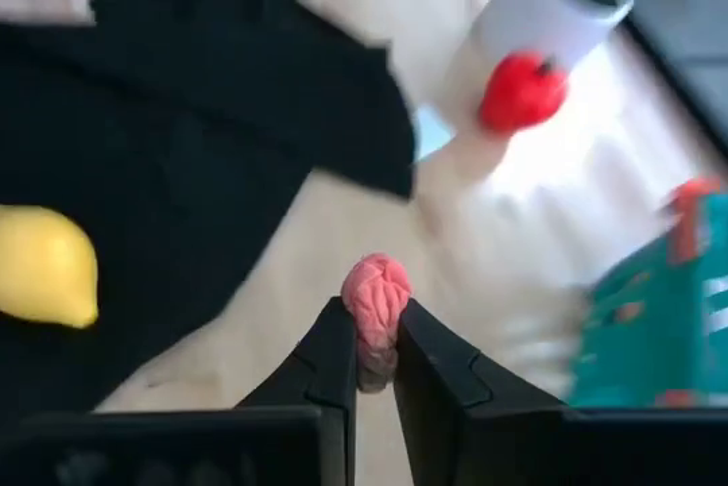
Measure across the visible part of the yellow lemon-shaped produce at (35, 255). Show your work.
Real size ≈ 4.6 cm
Edges: (26, 318), (42, 208)
Size in the image = √((42 - 26)² + (318 - 208)²) = 111 px
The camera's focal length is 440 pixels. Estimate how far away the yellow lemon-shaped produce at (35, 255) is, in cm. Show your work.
Depth = focal length · real size / size in the image = 440 · 4.6 / 111 = 18.2 cm
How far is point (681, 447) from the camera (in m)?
0.036
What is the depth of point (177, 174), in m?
0.226
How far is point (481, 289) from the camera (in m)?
0.273
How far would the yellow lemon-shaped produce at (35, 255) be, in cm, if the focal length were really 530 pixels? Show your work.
Depth = focal length · real size / size in the image = 530 · 4.6 / 111 = 22.0 cm
